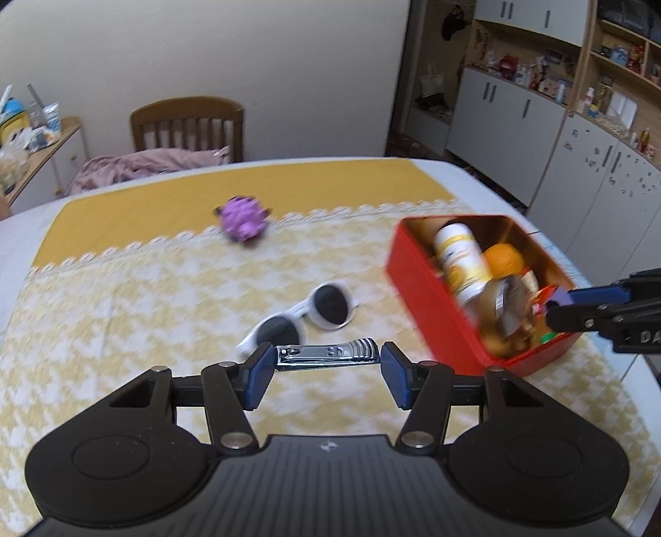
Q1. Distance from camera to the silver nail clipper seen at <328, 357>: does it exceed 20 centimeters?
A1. no

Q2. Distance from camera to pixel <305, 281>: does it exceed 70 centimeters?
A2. no

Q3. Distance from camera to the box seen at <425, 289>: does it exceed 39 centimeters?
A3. no

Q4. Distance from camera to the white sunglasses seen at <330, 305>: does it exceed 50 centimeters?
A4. no

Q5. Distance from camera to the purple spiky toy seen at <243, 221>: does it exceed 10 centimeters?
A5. yes

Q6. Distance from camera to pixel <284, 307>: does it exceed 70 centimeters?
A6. no

